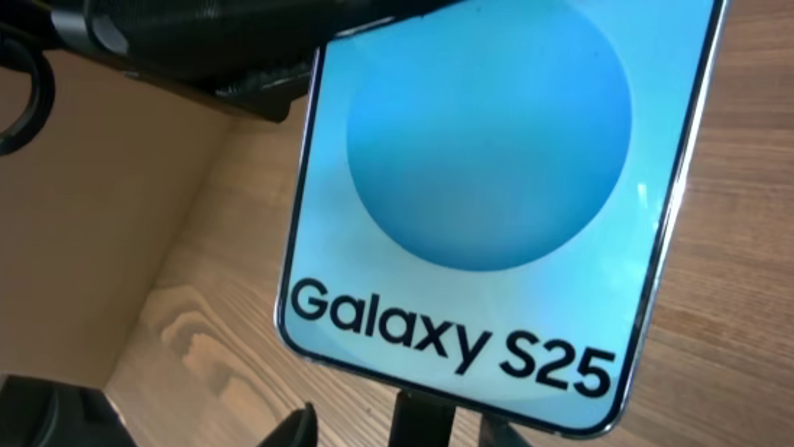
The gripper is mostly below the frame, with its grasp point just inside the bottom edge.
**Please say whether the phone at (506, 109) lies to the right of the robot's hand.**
Yes.

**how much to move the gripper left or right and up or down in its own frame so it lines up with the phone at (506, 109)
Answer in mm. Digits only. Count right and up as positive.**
(19, 61)

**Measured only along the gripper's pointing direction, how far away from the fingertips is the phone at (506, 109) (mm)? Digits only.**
14

